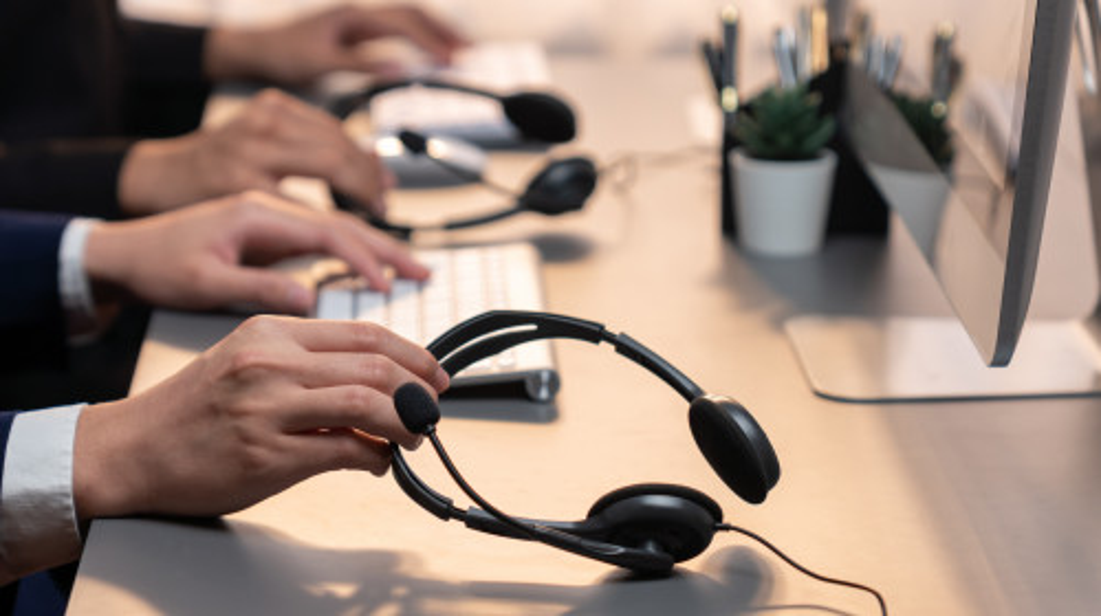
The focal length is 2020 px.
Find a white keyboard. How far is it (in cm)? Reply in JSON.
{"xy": [456, 304], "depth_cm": 113.4}
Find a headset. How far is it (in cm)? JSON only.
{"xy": [529, 124], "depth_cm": 143.6}
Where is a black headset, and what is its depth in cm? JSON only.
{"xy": [626, 509], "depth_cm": 89.8}
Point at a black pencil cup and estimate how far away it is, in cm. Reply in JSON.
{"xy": [848, 179], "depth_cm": 128.6}
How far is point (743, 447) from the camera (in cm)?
91.3
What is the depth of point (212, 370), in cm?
93.1
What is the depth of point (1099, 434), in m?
1.015
